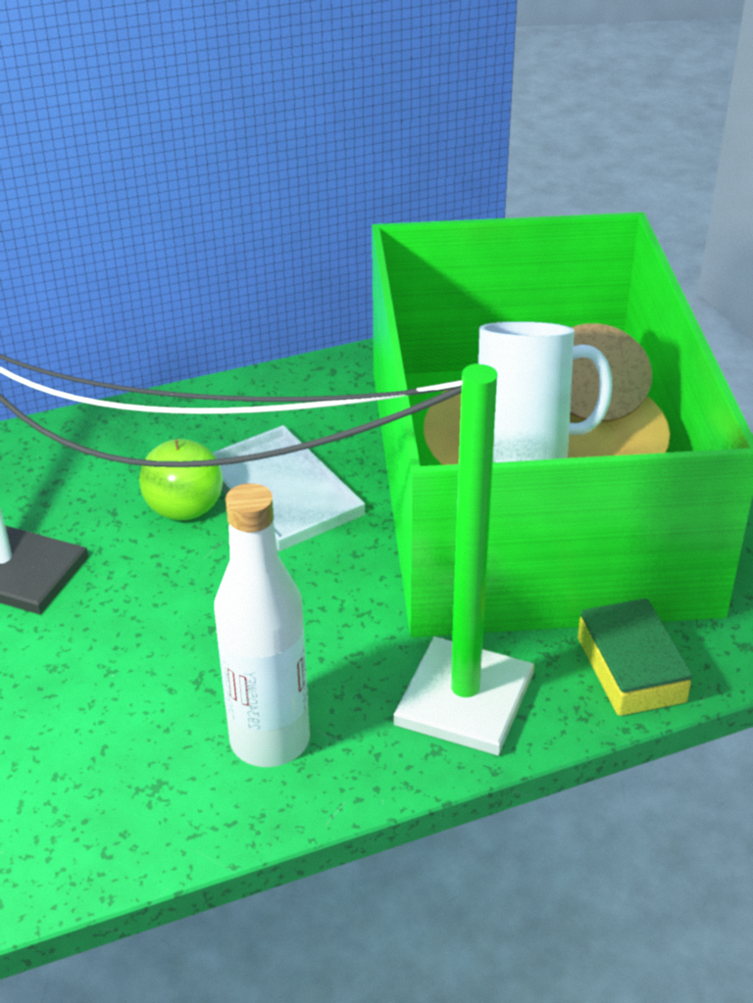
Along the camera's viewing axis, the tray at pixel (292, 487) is 126 centimeters out.
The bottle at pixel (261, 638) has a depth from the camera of 93 centimeters.
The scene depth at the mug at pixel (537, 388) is 108 centimeters.
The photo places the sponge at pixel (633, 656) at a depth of 105 centimeters.
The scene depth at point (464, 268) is 133 centimeters.
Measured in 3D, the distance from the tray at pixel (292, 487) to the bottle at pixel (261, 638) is 35 centimeters.
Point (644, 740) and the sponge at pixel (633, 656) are 6 centimeters apart.
